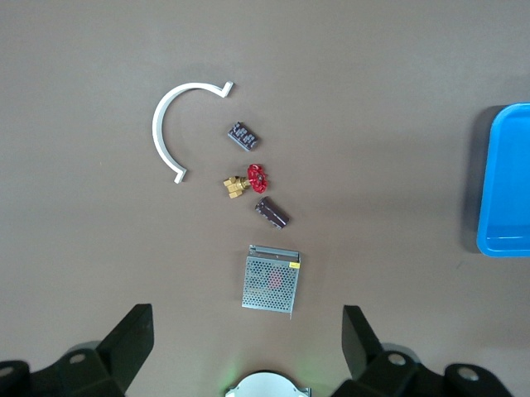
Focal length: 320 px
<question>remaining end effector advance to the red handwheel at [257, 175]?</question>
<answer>Still 0.393 m.</answer>
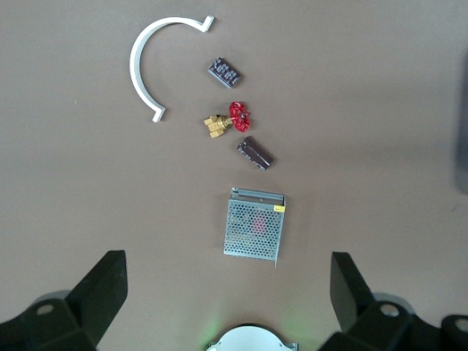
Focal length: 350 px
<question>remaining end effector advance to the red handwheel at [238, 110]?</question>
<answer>Still 0.411 m.</answer>
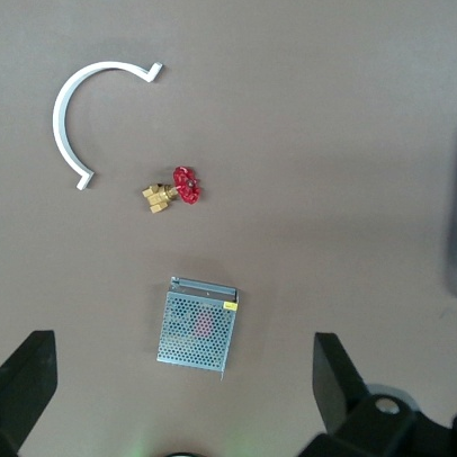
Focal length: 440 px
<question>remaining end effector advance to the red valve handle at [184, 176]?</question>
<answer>Still 0.410 m.</answer>
